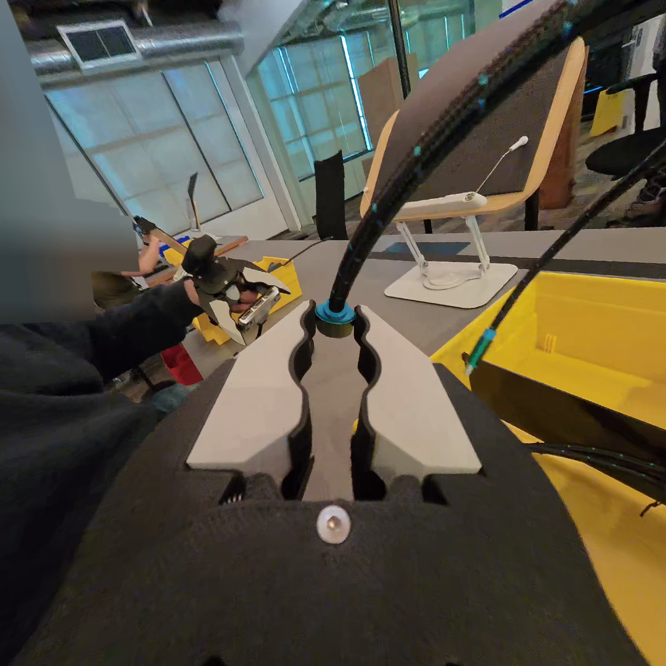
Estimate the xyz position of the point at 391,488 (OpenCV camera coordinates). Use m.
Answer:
(0.012, 0.033, 0.059)

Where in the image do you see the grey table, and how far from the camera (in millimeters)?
(414, 324), 504 millimeters

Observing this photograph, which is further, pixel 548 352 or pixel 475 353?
pixel 548 352

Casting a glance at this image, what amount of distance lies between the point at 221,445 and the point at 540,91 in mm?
556

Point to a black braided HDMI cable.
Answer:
[414,162]

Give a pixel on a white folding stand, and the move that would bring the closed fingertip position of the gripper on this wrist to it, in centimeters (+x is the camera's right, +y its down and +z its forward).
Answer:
(454,284), offset (24.0, -8.0, 40.1)

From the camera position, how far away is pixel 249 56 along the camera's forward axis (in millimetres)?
4088

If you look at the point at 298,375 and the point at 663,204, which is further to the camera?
the point at 663,204

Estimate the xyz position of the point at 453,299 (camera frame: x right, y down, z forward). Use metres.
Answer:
(0.224, -0.062, 0.521)

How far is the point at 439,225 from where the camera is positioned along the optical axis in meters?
3.039

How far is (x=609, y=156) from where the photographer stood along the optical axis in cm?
135.4

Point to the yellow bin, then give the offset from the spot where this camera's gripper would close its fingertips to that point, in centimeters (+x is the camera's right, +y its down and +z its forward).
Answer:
[594,324], offset (27.7, 0.6, 14.4)

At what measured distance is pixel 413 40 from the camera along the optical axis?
4415mm

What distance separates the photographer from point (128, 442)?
32.0cm

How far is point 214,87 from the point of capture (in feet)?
14.691

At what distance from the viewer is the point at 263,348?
9.9 cm

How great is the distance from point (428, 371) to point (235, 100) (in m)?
6.223

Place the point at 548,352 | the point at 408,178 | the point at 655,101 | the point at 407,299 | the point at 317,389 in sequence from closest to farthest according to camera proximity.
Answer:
the point at 408,178
the point at 548,352
the point at 317,389
the point at 407,299
the point at 655,101

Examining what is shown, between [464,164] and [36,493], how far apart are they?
2.054ft

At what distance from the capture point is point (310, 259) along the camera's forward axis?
3.554 feet

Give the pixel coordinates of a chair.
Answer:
[486,126]

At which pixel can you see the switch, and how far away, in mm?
(259,308), 481 mm
